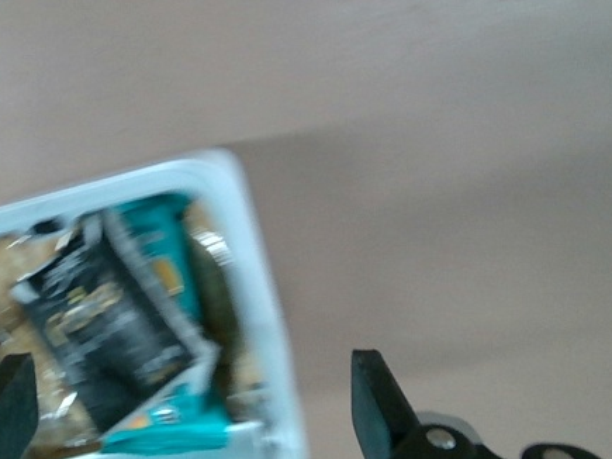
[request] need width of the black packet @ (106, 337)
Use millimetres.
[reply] 52 millimetres.
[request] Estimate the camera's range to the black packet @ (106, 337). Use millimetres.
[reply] 211 millimetres.
